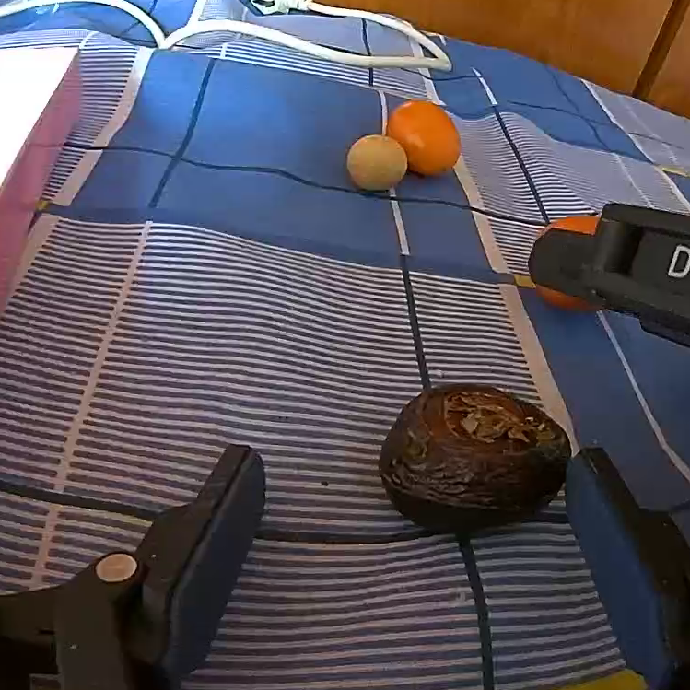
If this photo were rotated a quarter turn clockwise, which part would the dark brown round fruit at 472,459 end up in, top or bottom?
Bottom
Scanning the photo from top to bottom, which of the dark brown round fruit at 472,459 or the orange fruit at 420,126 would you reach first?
The orange fruit
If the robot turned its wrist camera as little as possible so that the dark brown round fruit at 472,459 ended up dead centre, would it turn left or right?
Right
